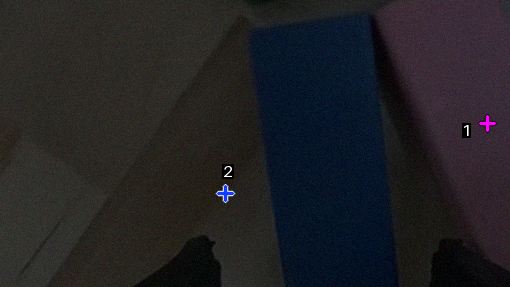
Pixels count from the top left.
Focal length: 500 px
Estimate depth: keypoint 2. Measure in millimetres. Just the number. 119
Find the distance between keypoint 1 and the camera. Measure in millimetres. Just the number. 98
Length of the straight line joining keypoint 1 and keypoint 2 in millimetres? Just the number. 59
